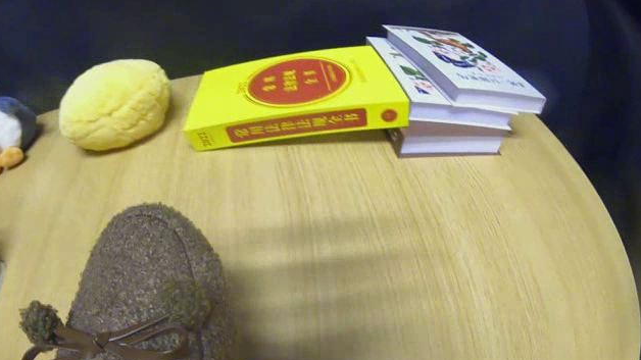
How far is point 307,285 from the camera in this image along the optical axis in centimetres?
27.3

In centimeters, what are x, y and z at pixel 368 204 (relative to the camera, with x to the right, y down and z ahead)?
(5.0, 2.7, 34.0)

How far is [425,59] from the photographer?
418 millimetres

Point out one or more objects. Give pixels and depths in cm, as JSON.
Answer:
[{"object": "fuzzy brown shoe", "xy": [140, 311], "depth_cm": 11.2}, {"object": "desk", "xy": [421, 280], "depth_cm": 27.8}]

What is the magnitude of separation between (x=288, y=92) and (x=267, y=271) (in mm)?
250

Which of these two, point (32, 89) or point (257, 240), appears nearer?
point (257, 240)

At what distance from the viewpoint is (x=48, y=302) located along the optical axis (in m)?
0.234

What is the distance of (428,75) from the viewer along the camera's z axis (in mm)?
419

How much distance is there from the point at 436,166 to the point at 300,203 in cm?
17.2

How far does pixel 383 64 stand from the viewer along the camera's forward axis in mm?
431

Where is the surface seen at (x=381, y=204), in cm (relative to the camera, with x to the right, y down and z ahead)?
(6.3, 2.6, 34.0)

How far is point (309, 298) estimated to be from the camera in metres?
0.264

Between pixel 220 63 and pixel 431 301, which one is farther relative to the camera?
pixel 220 63

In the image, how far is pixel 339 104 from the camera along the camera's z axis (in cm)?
37.1

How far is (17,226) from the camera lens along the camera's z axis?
306mm

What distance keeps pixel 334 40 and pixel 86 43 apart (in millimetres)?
509

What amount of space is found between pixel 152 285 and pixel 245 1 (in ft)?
1.973

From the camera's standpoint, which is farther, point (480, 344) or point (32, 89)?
point (32, 89)
